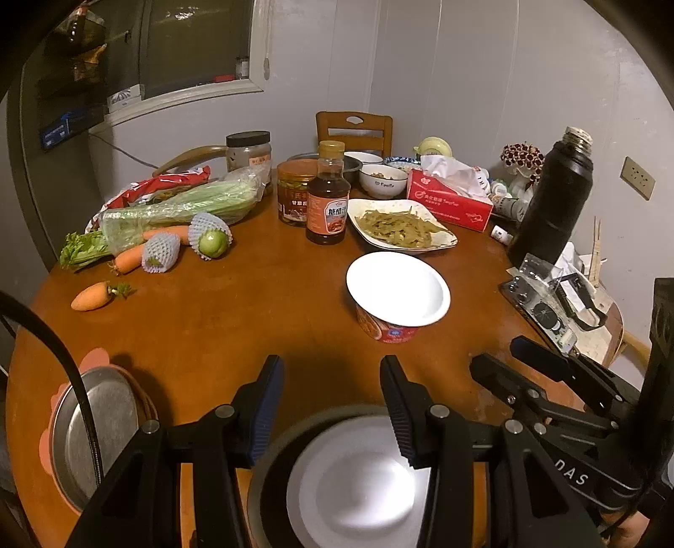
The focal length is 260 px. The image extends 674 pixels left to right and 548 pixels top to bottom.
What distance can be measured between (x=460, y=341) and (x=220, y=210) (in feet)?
1.251

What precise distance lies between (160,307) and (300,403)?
21.2cm

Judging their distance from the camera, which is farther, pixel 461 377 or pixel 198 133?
pixel 198 133

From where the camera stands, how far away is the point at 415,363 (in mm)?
250

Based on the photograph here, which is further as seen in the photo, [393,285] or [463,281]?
[463,281]

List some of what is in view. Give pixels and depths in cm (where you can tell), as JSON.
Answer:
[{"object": "white plate", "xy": [358, 485]}, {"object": "steel pan", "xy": [99, 426]}, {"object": "steel basin", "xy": [270, 472], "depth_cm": 13.1}, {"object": "pink mat", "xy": [95, 361]}]

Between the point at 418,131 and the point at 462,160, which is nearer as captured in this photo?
the point at 462,160

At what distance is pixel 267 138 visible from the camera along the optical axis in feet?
1.445

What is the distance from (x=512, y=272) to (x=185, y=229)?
0.553 m

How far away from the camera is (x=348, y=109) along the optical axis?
1.189 m

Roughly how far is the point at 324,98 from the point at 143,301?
135.2cm

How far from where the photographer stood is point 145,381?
7.85 inches

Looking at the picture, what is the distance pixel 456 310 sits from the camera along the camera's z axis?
0.307 meters

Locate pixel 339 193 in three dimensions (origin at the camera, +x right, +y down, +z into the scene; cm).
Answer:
(0.6, -13.6, 33.1)

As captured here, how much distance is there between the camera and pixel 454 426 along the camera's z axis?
0.217 feet

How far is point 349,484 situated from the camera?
0.134 metres

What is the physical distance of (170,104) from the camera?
2.537ft

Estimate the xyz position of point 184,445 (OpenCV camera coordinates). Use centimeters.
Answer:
(-4.6, 4.6, 5.9)
